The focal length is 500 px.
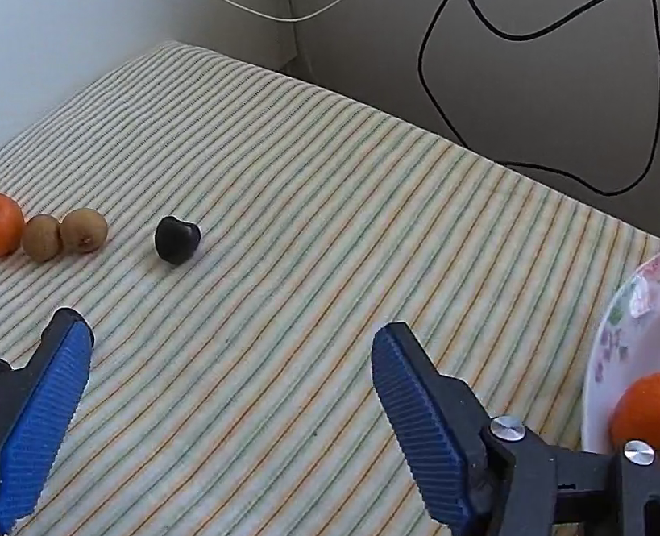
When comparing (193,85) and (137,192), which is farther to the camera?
(193,85)

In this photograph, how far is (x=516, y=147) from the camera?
0.477m

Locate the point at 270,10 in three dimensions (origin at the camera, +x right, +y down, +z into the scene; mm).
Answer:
(-59, -289, 504)

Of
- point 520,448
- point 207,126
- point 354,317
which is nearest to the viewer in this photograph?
point 520,448

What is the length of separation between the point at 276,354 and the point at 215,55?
0.872 feet

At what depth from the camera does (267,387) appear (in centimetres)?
21.1

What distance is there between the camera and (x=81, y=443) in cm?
19.1

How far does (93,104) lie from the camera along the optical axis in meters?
0.342

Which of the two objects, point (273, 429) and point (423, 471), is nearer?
point (423, 471)

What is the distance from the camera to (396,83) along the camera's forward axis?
0.514m

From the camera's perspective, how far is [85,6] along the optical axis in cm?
32.5

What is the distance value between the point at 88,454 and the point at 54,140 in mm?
242

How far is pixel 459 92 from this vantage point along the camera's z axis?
18.57 inches

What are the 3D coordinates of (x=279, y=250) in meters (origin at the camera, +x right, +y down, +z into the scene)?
(-0.026, -0.009, 0.253)

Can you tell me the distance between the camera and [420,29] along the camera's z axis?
44.6 cm

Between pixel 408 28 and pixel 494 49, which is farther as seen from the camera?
pixel 408 28

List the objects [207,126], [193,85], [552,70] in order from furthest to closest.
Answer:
[552,70], [193,85], [207,126]

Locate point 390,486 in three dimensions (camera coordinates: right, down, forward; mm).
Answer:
(27, 87, 184)

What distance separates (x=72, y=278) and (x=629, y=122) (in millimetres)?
461

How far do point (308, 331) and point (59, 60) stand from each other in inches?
11.87

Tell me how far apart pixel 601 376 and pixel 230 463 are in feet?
0.500

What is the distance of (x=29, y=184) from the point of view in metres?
0.294

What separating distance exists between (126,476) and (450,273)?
0.174 m
